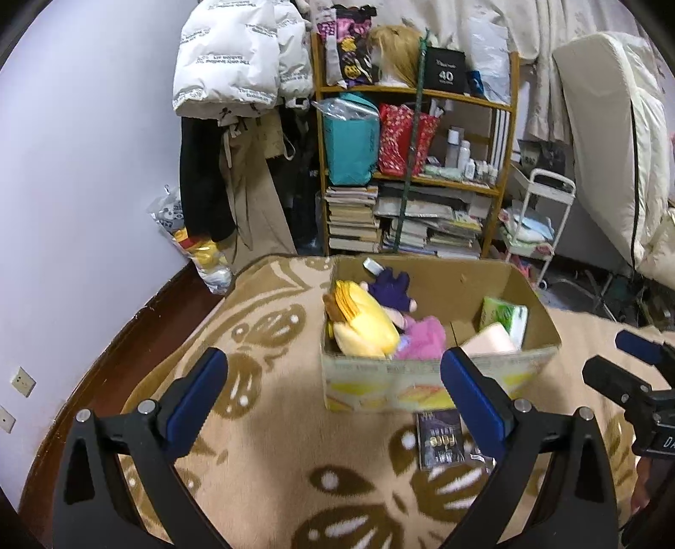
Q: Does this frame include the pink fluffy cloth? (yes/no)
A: yes
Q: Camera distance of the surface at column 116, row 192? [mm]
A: around 661 mm
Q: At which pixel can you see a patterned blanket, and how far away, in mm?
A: column 262, row 458, 219 mm
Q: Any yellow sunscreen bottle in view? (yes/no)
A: no
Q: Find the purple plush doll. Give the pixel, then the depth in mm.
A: column 392, row 290, 298 mm
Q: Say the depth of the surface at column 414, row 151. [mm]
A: around 752 mm
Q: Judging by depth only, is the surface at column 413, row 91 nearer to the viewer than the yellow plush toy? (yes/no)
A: no
